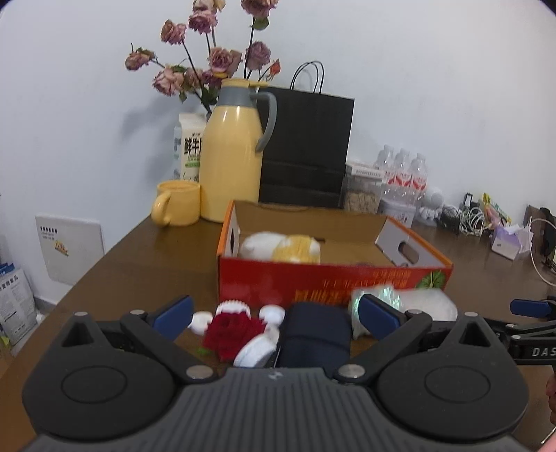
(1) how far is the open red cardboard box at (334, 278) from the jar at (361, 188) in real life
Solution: I'd say 45.1 cm.
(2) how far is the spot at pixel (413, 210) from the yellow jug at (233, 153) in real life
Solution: I'd say 53.7 cm.
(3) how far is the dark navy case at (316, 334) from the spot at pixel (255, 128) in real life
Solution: I'd say 42.6 cm.
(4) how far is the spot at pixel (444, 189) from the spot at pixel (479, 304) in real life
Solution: I'd say 60.0 cm.
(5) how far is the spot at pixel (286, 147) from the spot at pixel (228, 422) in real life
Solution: I'd say 66.3 cm.
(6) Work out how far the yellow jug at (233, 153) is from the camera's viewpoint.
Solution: Roughly 50.7 cm.
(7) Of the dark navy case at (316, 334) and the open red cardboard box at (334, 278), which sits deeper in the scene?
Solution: The open red cardboard box is the farther one.
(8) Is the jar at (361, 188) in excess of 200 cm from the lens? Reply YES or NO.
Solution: NO
